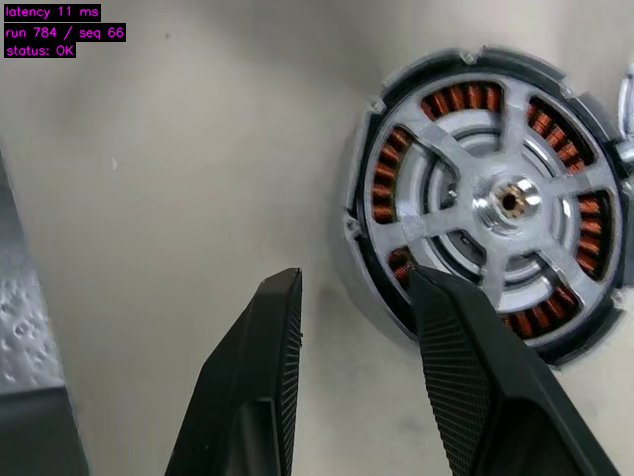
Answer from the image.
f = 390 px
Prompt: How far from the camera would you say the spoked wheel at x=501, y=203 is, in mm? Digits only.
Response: 105

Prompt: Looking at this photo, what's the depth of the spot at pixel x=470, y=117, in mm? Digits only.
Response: 110

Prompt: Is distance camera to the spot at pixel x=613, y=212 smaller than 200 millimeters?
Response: Yes.

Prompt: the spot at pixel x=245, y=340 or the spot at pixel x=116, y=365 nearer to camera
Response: spot at pixel x=245, y=340

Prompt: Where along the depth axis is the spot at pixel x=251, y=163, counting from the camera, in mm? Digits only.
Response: 123

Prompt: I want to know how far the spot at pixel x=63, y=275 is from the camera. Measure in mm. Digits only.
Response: 109

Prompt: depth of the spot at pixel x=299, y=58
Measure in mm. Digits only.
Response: 131

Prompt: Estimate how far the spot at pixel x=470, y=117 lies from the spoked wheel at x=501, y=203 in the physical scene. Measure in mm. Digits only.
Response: 26

